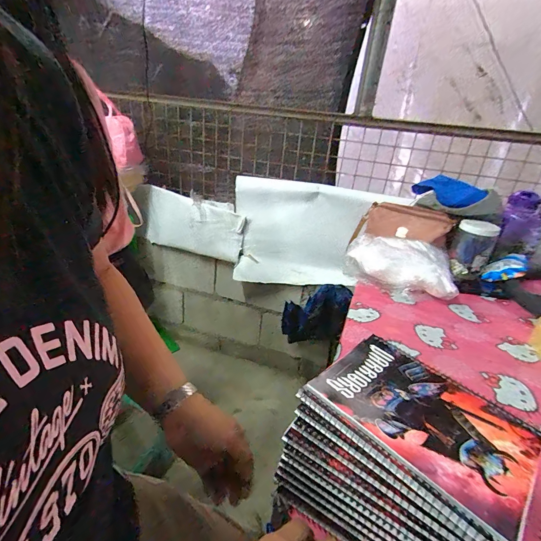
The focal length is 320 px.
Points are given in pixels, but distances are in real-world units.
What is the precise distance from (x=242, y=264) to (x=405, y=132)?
0.759 m

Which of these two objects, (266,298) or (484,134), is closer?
(484,134)

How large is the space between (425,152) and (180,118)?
93.0 cm

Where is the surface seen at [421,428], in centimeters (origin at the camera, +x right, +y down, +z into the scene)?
(15.3, 16.0, 32.4)

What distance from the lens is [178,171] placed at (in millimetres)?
1374

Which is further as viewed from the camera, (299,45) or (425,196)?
(299,45)

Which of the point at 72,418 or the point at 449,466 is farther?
the point at 449,466

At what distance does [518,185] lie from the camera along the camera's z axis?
3.543 feet

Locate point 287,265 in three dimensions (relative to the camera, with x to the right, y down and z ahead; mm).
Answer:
(69, -18, 1319)

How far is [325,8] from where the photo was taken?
4.963 ft

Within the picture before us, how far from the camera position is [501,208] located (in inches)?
40.16

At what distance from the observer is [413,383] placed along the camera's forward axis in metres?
0.378

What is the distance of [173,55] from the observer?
169.2cm

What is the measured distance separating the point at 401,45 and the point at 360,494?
2.056 meters

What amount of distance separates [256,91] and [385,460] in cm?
171.8

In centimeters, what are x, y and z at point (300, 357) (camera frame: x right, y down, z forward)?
(13.8, 40.2, 145.3)

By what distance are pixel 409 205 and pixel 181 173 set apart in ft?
3.014

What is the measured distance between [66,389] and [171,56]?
1987 millimetres

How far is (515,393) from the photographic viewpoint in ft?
1.776

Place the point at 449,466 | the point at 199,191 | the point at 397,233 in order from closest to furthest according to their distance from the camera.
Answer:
1. the point at 449,466
2. the point at 397,233
3. the point at 199,191

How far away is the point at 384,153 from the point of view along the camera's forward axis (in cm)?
113.4

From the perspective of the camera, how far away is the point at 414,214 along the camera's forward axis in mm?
1012

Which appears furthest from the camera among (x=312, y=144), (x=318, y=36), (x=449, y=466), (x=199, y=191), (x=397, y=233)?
(x=318, y=36)
